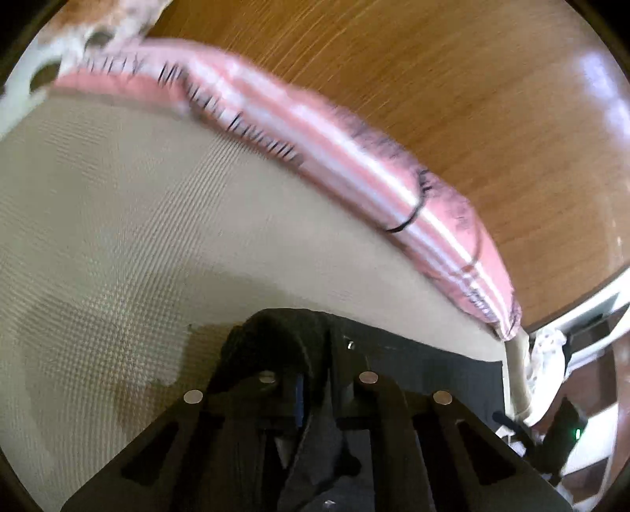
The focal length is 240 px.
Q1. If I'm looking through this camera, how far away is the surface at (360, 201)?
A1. 8.4 inches

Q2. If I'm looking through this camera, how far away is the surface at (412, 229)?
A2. 9.2 inches

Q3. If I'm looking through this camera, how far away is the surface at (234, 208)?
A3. 6.1 inches

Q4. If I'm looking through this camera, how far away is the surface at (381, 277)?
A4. 9.1 inches

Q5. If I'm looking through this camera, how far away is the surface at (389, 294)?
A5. 9.1 inches

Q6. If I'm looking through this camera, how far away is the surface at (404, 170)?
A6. 8.3 inches

